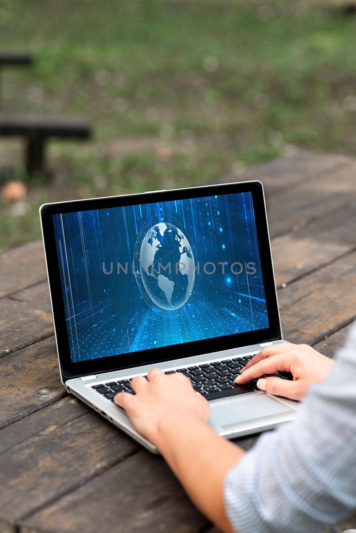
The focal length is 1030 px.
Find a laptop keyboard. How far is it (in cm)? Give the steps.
Pixel: (199, 379)
Edge pixels: (93, 388), (288, 372)
Apparent span = sqrt((288 - 93)^2 + (388 - 372)^2) = 196 px
Real span ≈ 27.2 cm
Depth = focal length * real span / apparent span = 1030 * 27.2 / 196 = 142.9 cm
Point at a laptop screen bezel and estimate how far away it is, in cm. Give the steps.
Pixel: (168, 349)
Edge pixels: (53, 305), (270, 260)
Apparent span = sqrt((270 - 53)^2 + (305 - 260)^2) = 222 px
Real span ≈ 32.2 cm
Depth = focal length * real span / apparent span = 1030 * 32.2 / 222 = 149.4 cm
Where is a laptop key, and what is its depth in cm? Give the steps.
Pixel: (228, 392)
Edge pixels: (205, 397), (252, 388)
Apparent span = sqrt((252 - 205)^2 + (397 - 388)^2) = 48 px
Real span ≈ 6.6 cm
Depth = focal length * real span / apparent span = 1030 * 6.6 / 48 = 141.6 cm
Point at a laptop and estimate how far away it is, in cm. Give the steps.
Pixel: (165, 298)
Edge pixels: (43, 205), (295, 409)
Apparent span = sqrt((295 - 43)^2 + (409 - 205)^2) = 324 px
Real span ≈ 47.0 cm
Depth = focal length * real span / apparent span = 1030 * 47.0 / 324 = 149.4 cm
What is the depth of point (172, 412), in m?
1.252
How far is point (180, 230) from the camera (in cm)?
150.2
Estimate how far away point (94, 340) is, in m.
1.448
